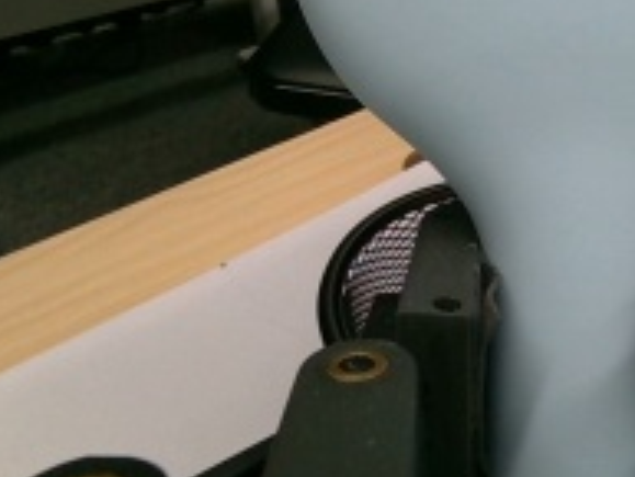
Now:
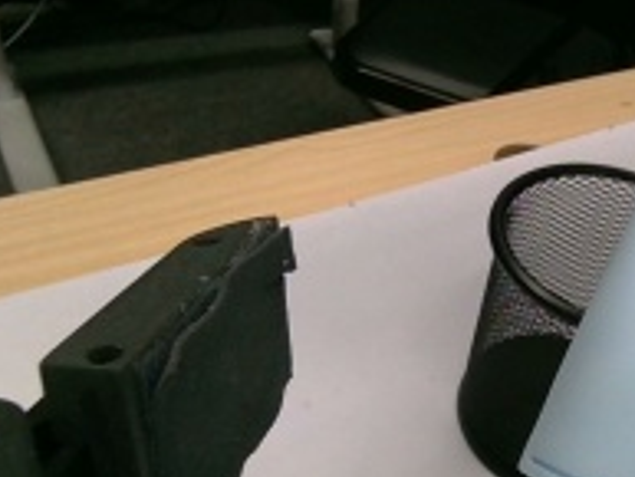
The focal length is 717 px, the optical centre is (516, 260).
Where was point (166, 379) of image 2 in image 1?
on the gripper
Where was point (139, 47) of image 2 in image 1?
[62, 103]
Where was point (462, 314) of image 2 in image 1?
hidden
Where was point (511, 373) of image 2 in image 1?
out of view
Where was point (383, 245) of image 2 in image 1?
[264, 309]
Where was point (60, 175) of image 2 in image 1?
out of view
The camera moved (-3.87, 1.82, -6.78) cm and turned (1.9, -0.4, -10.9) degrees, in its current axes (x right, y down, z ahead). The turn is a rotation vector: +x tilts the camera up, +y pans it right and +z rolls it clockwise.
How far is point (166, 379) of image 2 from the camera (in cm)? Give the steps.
Match in image 1: it moves with the camera, so can't triangulate
Depth ≈ 7.0 cm
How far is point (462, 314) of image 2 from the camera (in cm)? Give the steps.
Match in image 1: hidden, so can't triangulate
Depth ≈ 34.3 cm
